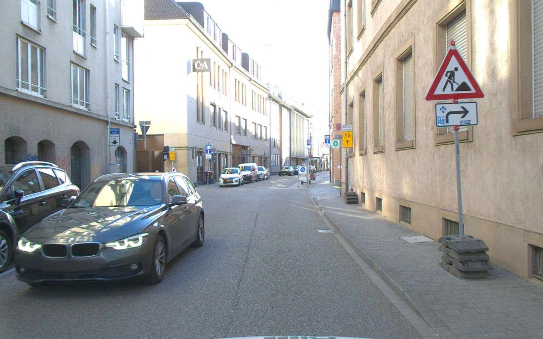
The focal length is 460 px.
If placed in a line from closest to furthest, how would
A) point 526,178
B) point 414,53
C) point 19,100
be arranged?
point 526,178, point 414,53, point 19,100

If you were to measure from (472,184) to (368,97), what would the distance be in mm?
8663

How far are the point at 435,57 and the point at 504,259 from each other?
4.14 metres

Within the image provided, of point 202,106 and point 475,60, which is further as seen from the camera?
point 202,106

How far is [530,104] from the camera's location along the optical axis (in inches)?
231

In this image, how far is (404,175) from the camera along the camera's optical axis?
11.2 metres

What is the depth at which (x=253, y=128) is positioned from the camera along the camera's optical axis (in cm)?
6120

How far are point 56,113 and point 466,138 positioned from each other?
13.3 meters

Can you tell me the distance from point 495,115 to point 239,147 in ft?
161

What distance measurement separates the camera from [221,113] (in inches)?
1822

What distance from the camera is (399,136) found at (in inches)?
459

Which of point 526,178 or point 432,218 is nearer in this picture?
point 526,178

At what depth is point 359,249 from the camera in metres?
8.49

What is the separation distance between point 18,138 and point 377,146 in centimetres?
1081

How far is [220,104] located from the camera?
4551 cm

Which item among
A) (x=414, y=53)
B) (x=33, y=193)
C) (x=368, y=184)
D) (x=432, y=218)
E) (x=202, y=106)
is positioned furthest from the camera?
(x=202, y=106)

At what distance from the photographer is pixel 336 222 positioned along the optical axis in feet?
40.4

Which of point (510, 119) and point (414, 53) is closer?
point (510, 119)

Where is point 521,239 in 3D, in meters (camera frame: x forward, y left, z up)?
(5.93, -3.19, -0.90)

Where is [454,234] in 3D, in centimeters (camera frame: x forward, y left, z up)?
(844, -329, -119)

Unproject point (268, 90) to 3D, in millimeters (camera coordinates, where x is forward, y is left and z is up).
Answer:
(69191, 1086, 11077)

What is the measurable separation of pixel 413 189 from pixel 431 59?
2.89 metres

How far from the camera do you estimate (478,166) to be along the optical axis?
281 inches
